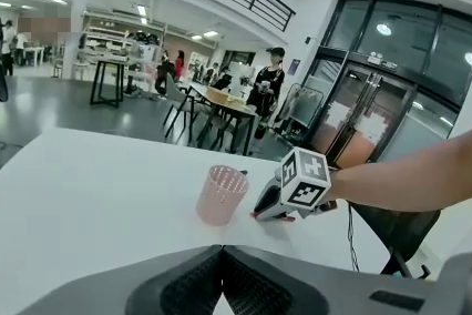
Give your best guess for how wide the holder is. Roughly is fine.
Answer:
about 8 centimeters
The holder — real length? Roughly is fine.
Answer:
about 13 centimeters
